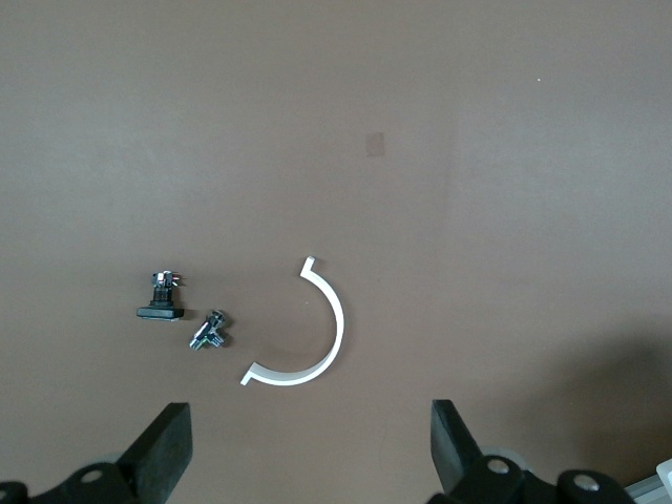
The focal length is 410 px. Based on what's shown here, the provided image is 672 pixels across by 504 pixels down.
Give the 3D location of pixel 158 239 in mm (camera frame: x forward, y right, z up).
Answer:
(544, -243, 22)

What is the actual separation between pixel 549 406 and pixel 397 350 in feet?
0.709

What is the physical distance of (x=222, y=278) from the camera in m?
0.545

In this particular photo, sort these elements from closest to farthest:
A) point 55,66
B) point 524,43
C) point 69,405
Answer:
point 524,43 → point 55,66 → point 69,405

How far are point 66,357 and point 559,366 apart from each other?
2.218 ft

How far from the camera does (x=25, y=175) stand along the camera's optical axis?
54.6 centimetres

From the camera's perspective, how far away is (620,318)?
51.7cm

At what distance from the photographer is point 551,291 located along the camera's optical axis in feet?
1.703

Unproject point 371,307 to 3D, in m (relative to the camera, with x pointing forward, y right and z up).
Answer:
(0.536, 0.042, -0.066)

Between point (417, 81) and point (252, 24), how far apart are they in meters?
0.218

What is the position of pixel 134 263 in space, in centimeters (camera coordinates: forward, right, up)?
(55.0, -27.7, -0.9)

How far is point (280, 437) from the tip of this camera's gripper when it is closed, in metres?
0.449

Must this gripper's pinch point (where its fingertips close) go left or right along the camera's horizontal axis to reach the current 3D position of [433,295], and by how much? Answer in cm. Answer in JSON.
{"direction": "right", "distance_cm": 13.2}

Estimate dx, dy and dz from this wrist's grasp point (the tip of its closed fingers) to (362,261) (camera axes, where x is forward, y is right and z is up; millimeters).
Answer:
(366, 41, 55)

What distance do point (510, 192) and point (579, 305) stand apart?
6.71 inches

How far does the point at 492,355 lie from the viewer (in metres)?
0.534

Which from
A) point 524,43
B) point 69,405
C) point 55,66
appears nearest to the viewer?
point 524,43

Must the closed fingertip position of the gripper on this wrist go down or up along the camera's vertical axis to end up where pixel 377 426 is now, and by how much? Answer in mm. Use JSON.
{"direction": "down", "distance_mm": 171}

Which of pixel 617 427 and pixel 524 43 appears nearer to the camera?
pixel 524 43

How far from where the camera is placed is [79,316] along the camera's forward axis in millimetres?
564

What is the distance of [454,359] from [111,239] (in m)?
0.487

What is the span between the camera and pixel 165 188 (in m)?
0.535

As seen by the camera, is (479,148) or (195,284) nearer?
(479,148)

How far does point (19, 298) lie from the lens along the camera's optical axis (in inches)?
22.28

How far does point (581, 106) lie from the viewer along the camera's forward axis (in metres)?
0.491

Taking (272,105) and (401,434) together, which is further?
(401,434)

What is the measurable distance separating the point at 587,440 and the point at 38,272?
78.2 centimetres
